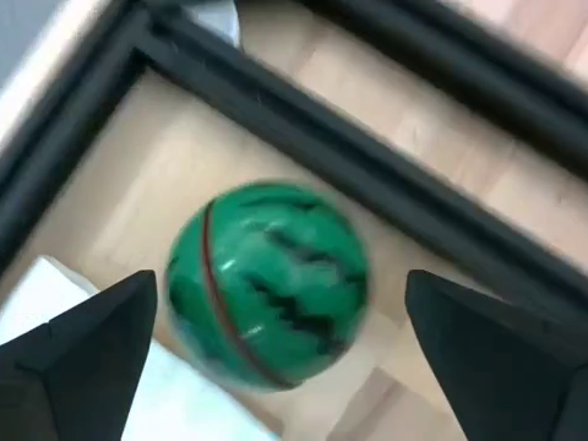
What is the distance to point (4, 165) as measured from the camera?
135 mm

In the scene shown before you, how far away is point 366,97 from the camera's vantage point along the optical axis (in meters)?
0.160

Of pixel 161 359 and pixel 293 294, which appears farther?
pixel 161 359

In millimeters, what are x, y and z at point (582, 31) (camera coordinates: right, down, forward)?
(110, -73, 164)

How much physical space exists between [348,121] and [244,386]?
9.4 cm

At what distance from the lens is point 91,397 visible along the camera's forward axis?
0.066 metres

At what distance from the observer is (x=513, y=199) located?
0.529 ft

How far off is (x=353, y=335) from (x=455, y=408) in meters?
0.031

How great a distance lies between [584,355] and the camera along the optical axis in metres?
0.070

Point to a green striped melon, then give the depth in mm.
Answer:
(267, 284), 104 mm

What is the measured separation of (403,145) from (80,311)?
129 millimetres

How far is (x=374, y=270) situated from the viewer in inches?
6.22

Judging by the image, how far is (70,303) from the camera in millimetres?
141

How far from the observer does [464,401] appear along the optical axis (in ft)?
0.307

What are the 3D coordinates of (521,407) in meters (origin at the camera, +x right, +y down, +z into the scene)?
(0.042, 0.035, 0.079)

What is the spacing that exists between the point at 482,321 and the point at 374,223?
75mm

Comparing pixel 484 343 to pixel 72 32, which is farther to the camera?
pixel 72 32

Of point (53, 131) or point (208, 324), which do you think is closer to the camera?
point (208, 324)
